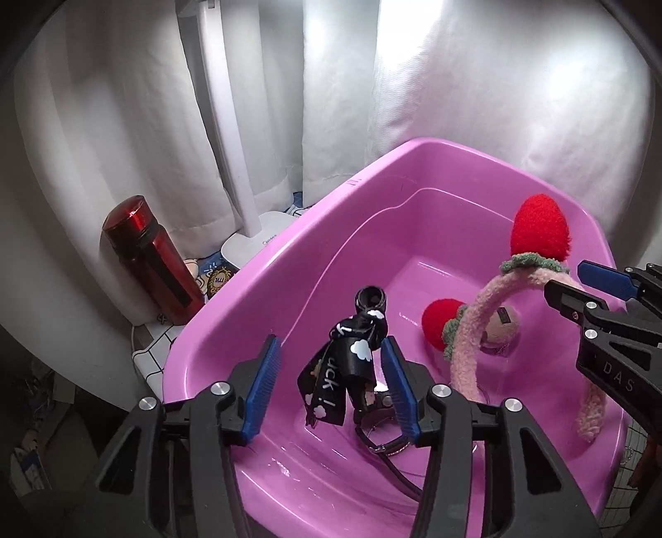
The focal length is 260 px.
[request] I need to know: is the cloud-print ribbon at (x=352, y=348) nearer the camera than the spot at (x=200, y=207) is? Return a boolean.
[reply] True
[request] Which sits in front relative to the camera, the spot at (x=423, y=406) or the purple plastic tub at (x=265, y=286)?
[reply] spot at (x=423, y=406)
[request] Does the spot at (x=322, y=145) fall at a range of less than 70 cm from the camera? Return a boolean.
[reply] True
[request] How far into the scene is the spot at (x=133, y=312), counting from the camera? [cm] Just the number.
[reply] 29.0
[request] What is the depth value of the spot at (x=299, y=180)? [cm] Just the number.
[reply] 47.4
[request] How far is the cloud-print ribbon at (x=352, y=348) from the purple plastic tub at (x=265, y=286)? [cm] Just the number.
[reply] 5.6
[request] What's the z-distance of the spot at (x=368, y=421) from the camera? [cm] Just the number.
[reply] 21.9
